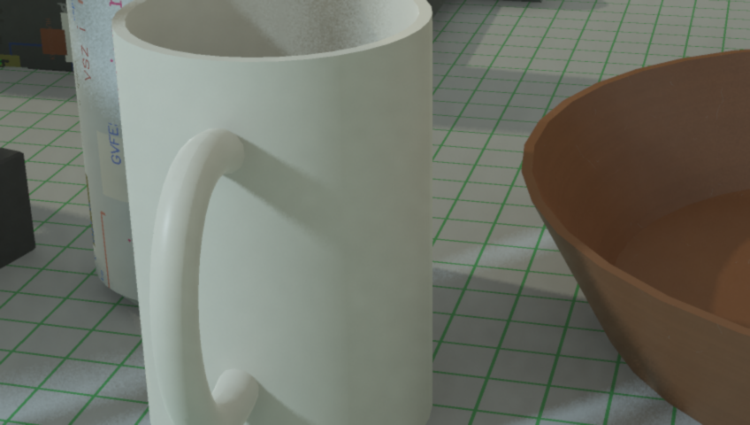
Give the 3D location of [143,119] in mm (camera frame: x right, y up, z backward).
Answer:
(-51, 21, -305)

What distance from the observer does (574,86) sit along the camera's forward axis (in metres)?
0.592

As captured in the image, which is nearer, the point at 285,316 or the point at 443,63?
the point at 285,316

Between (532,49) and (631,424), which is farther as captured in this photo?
(532,49)

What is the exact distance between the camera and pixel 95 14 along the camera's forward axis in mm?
372

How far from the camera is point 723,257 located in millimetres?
428

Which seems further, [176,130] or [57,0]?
[57,0]

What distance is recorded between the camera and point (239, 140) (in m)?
0.294

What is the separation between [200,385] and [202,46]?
105 millimetres

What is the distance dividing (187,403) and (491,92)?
32.8 cm

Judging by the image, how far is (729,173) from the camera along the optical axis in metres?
0.475

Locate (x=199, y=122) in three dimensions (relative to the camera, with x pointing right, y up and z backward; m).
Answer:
(-0.038, 0.019, -0.295)

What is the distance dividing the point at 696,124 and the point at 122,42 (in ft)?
0.775

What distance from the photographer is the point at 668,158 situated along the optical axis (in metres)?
0.464

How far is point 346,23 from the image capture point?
0.352 meters

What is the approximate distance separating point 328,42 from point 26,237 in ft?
0.471

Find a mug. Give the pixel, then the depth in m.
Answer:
[280,207], 0.300 m

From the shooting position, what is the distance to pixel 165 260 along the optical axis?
0.889 ft
